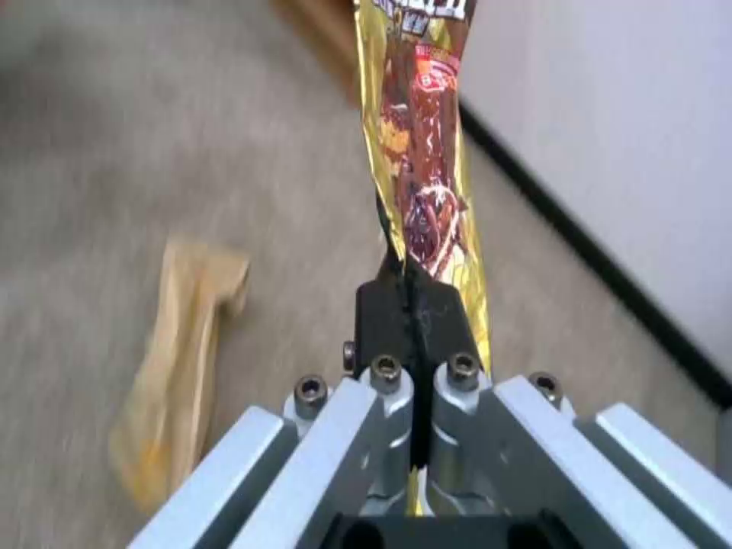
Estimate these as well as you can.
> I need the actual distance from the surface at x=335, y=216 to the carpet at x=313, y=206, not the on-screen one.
3.5 cm.
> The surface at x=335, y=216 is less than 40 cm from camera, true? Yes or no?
No.
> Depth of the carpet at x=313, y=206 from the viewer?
54.3 cm.
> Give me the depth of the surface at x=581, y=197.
82.7 cm.
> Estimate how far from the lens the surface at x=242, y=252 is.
44.2 cm.
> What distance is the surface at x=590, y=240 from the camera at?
82.6 cm.
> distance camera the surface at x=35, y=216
35.9 cm.
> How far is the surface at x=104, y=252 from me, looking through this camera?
36.9 cm.
